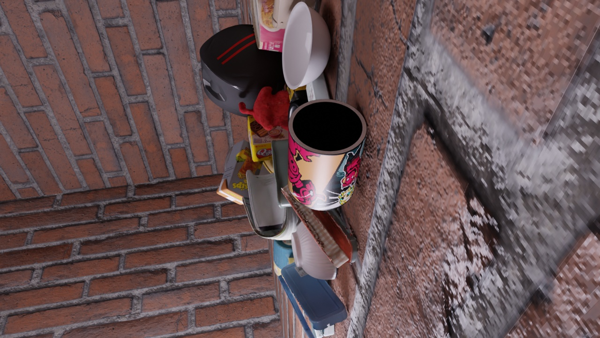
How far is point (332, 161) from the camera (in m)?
0.454
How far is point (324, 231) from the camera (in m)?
0.594
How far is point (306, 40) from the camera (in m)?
0.549
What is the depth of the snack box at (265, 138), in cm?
91.7
